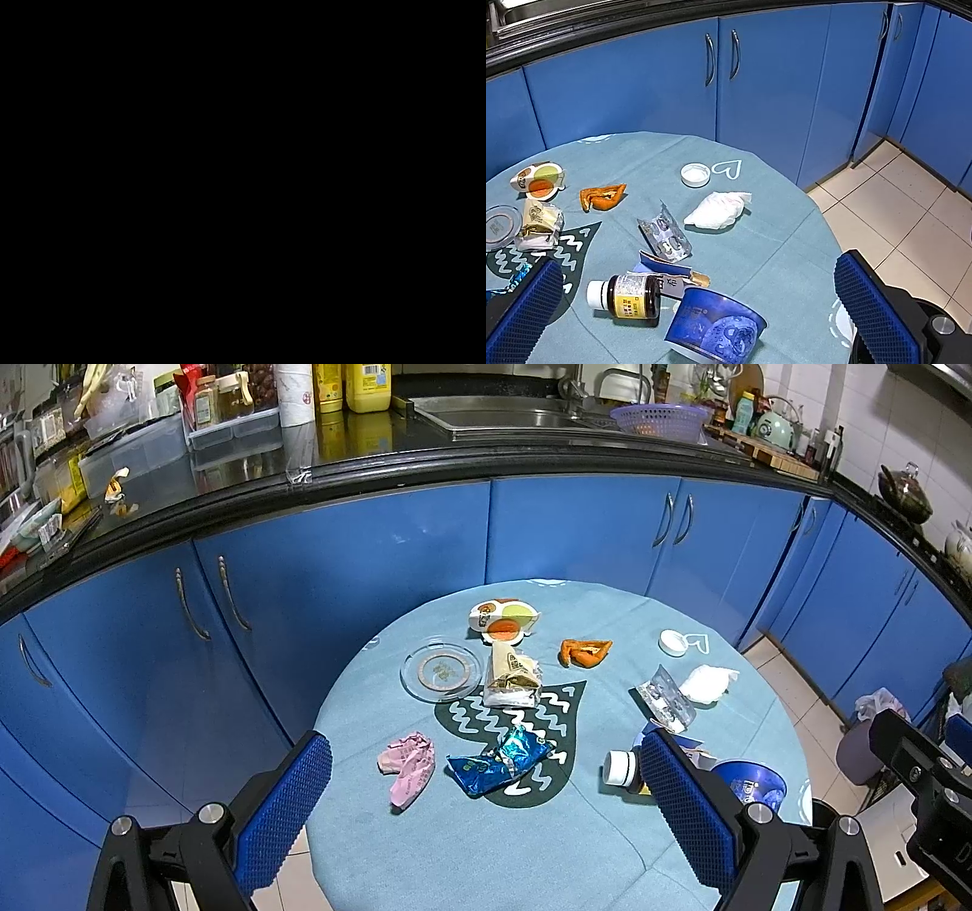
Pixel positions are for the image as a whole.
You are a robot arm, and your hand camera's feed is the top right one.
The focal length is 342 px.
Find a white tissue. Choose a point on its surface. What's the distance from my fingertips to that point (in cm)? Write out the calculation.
Where the fingertips would meet: at (701, 254), depth ≈ 12.9 cm
White tissue: at (718, 210), depth ≈ 40.3 cm
Ahead = object depth − fingertip depth = 40.3 − 12.9 = 27.4 cm
Right of the fingertips ≈ 2.3 cm
Down from the fingertips ≈ 2.3 cm
Distance = √(ahead² + right² + down²) = √(27.4² + 2.3² + 2.3²) = 27.6 cm
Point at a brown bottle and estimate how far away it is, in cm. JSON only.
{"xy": [628, 296], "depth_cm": 29.4}
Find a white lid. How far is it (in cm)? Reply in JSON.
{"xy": [696, 174], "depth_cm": 48.1}
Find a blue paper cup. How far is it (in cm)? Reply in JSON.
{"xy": [714, 329], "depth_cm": 23.9}
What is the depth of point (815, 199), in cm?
125.2
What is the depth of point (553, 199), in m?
0.450
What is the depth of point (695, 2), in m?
0.577
